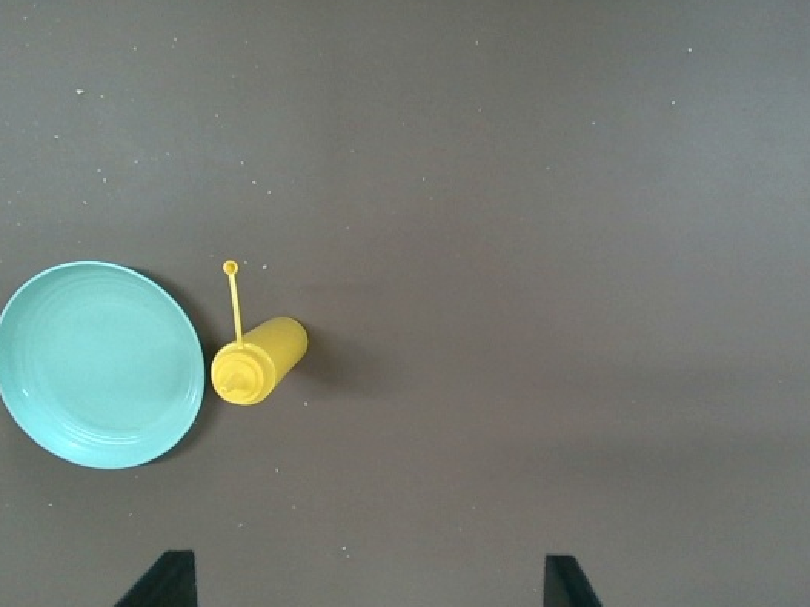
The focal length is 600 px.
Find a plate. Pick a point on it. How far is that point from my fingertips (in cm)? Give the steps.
Where the fingertips would meet: at (375, 567), depth ~ 16.4 cm
Plate: at (97, 349), depth ~ 56.8 cm
Ahead = object depth - fingertip depth = 56.8 - 16.4 = 40.4 cm
Right of the fingertips ~ -29.3 cm
Down from the fingertips ~ -6.1 cm
Distance = sqrt(ahead**2 + right**2 + down**2) = sqrt(40.4**2 + (-29.3)**2 + (-6.1)**2) = 50.3 cm
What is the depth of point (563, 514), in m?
0.603
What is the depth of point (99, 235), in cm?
55.3
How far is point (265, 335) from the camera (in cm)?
47.5
